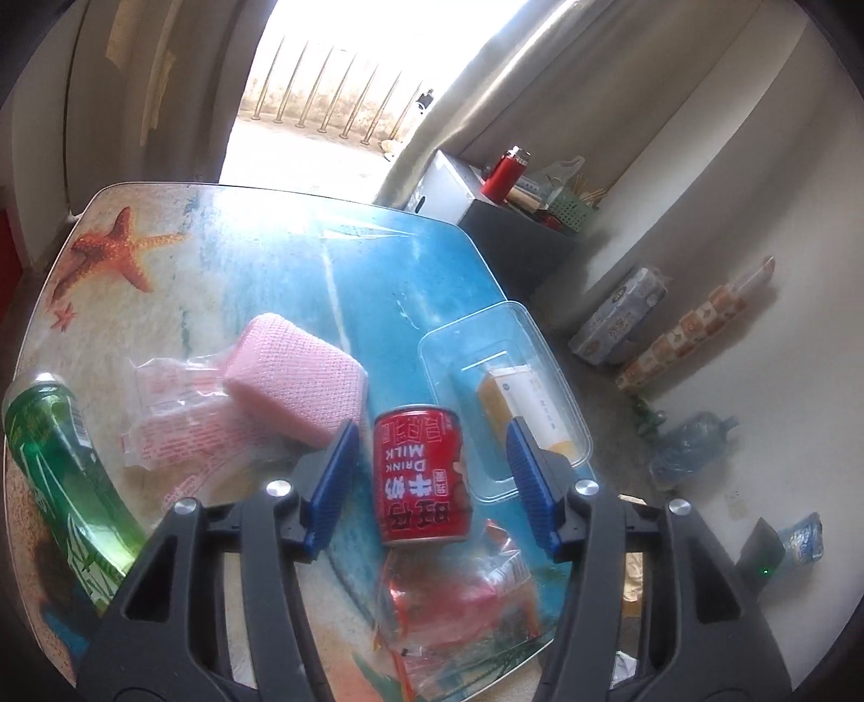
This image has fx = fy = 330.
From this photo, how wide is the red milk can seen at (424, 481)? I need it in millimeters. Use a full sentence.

The width across the red milk can seen at (424, 481) works out to 56 mm.

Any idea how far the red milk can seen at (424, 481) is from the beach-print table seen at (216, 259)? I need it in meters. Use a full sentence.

The distance separating the red milk can seen at (424, 481) and the beach-print table seen at (216, 259) is roughly 0.279 m.

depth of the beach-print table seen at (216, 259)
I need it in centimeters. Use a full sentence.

From the lens, the beach-print table seen at (216, 259) is about 27.0 cm away.

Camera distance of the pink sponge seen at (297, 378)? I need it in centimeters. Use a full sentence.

The depth of the pink sponge seen at (297, 378) is 20.5 cm.

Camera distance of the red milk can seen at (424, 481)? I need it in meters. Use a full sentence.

In camera coordinates, the red milk can seen at (424, 481) has a depth of 0.185 m.

